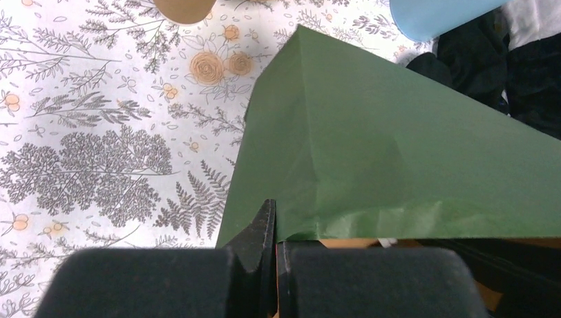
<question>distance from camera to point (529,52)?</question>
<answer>45.4 centimetres</answer>
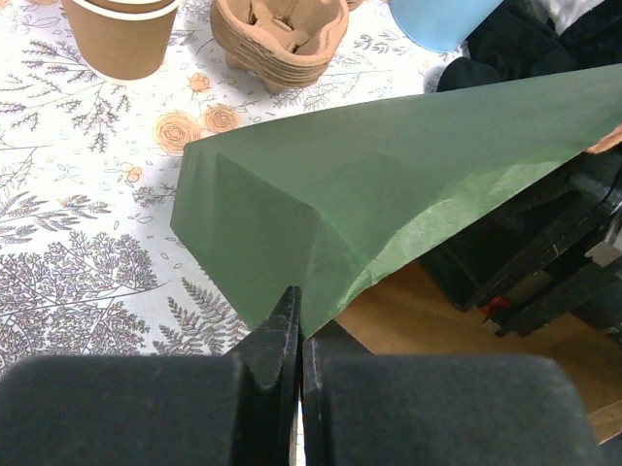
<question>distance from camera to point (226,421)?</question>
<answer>3.2 centimetres</answer>
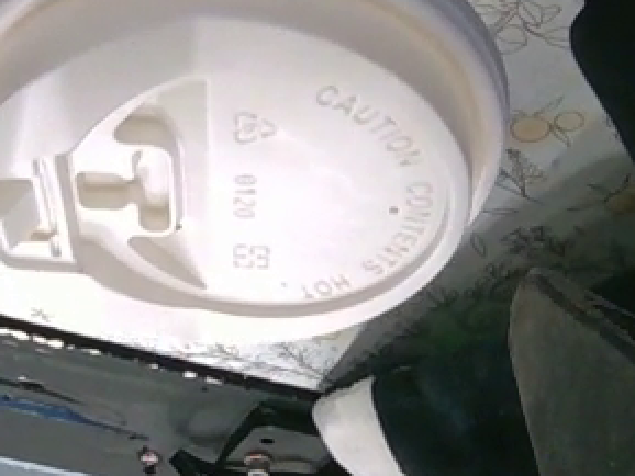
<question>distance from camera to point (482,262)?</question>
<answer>33.5 centimetres</answer>
